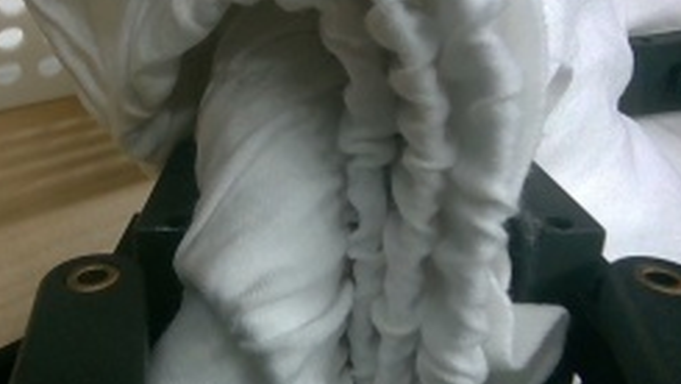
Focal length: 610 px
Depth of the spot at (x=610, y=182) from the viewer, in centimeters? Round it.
14
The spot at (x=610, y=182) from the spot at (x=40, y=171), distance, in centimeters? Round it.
17
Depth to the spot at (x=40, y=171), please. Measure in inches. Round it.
8
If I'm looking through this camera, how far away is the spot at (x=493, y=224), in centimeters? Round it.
7
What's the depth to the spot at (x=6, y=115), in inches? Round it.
8
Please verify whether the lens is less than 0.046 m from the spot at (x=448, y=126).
no
